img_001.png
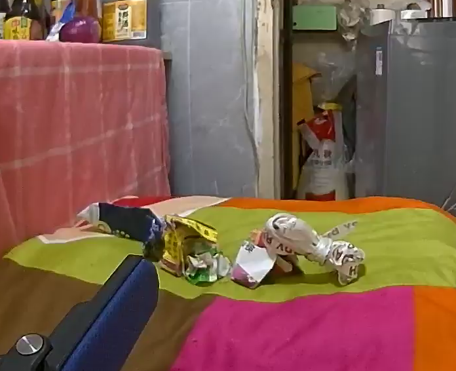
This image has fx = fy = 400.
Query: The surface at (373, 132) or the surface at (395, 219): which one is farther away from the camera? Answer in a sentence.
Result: Of the surface at (373, 132) and the surface at (395, 219), the more distant from the viewpoint is the surface at (373, 132).
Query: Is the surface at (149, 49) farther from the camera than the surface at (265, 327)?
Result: yes
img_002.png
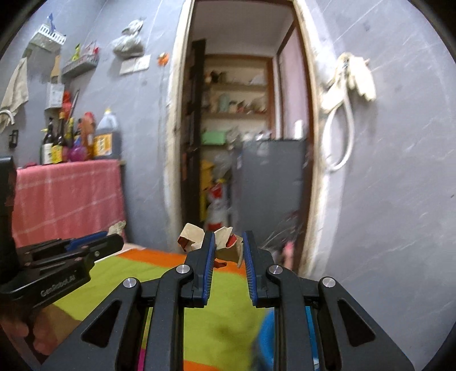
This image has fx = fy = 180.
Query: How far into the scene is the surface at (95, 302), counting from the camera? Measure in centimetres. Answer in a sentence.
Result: Looking through the camera, the surface at (95, 302) is about 20.0 cm away.
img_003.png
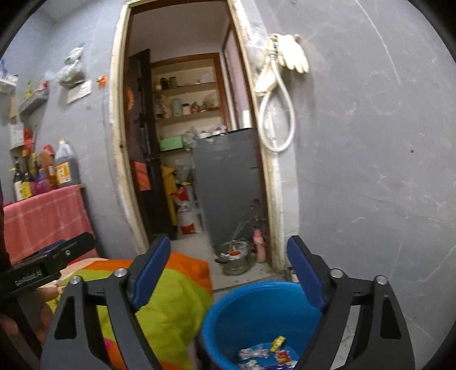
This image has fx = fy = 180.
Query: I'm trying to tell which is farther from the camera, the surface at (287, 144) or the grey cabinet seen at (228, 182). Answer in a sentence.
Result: In terms of distance to the camera, between the surface at (287, 144) and the grey cabinet seen at (228, 182) the larger belongs to the grey cabinet seen at (228, 182).
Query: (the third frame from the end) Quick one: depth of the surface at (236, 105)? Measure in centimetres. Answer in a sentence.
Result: Looking through the camera, the surface at (236, 105) is about 94.5 cm away.
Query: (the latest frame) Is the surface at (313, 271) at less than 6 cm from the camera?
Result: no
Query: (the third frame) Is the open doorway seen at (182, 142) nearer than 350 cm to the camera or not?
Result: yes
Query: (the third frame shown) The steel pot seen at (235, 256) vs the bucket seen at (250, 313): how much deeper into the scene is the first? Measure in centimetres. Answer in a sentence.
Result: Behind the bucket seen at (250, 313), at a greater camera distance, sits the steel pot seen at (235, 256), by 63.8 cm.
